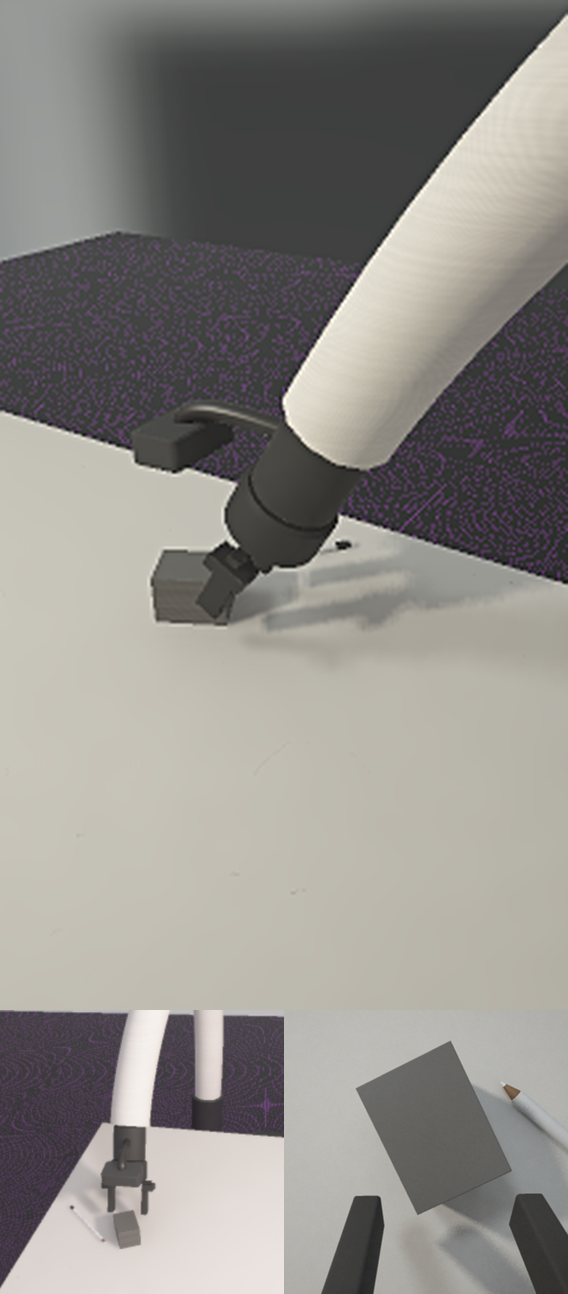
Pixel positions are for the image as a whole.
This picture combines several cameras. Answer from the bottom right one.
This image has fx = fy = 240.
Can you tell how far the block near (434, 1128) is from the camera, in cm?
About 9.1 cm

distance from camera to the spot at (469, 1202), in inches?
About 5.2 in

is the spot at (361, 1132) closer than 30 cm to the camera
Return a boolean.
True

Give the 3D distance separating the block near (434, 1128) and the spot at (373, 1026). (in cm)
About 7.5 cm

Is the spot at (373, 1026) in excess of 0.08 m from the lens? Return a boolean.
True

